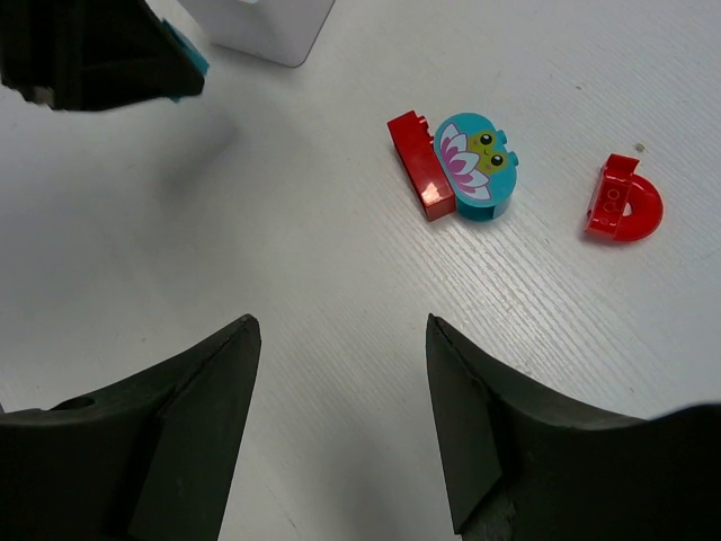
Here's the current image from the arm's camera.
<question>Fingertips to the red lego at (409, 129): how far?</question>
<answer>Approximately 173 millimetres.</answer>
